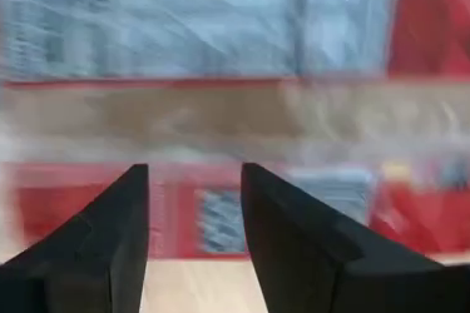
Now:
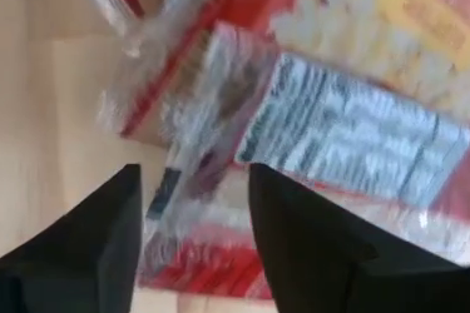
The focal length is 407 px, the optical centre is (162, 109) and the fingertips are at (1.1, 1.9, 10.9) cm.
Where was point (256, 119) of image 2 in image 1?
[12, 26]
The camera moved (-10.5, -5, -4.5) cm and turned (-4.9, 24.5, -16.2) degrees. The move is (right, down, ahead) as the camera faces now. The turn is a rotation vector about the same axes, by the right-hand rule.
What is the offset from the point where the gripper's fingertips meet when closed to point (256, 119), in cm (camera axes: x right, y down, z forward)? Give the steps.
In image 1: (12, 26)
Lens distortion: small
Corrected for the turn = (12, 26) rotated by (4.9, -24.5, 16.2) degrees = (-197, -125)
Disparity in x = -197 - 256 = -453 px
Pixels from centre = -197 - 162 = -359 px
Depth = (focal length * move right - pixels from centre * move ahead) / disparity = (407 * (-10.5) - (-359) * (-4.5)) / (-453) = (-4273.5 - 1615.5) / (-453) = -5889 / (-453) = 13.0 cm
Right of the camera = (x - centre x) * depth / focal length = (256 - 162) * 13.0 / 407 = 3.0 cm
Down from the camera = (y - centre y) * depth / focal length = (119 - 109) * 13.0 / 407 = 0.3 cm
Offset = (right, down, depth) - fingertips = (3.0, 0.3, 13.0) - (1.1, 1.9, 10.9) = (1.9, -1.6, 2.1) cm
Between the fingers? no
